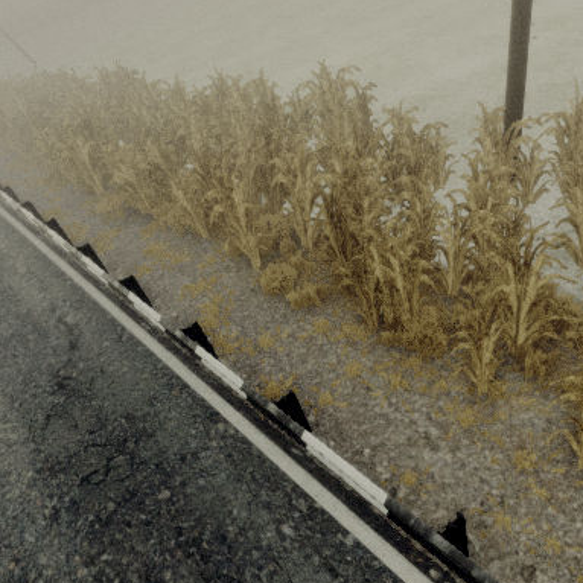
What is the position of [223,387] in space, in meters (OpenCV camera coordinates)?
(-0.96, 1.35, 6.68)

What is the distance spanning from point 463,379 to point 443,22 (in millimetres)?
16223

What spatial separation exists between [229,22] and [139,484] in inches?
1192

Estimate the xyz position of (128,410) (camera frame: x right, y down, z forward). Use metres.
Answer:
(-2.28, 1.67, 6.64)

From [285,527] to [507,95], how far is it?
24.1ft

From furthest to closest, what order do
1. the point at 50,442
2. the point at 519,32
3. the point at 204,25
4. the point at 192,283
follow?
the point at 204,25 > the point at 192,283 > the point at 519,32 > the point at 50,442

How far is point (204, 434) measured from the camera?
600 centimetres

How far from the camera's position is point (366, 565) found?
14.3 ft

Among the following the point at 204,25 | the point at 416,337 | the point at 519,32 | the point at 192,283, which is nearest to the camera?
the point at 416,337

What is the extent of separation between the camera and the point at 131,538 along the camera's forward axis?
5.11 meters

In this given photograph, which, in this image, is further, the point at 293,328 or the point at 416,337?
the point at 293,328

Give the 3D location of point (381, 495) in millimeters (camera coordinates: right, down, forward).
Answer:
(746, 1709, 3972)

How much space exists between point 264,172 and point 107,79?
1211 centimetres

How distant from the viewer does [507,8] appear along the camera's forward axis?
1693cm

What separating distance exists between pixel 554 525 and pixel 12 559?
5.71 meters

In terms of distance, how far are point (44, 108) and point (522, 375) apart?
19.1m

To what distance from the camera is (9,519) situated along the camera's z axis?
5700 millimetres

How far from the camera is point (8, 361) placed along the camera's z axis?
8.28 meters

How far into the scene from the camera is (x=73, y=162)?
43.4 feet

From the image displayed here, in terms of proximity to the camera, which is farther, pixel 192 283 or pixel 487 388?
pixel 192 283

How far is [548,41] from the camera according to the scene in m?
13.8
